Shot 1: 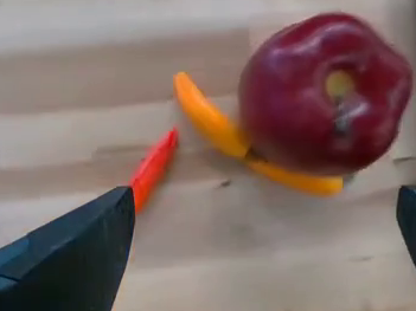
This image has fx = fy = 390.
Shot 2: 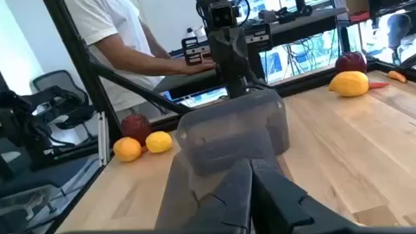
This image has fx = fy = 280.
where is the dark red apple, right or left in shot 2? right
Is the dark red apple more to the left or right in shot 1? right
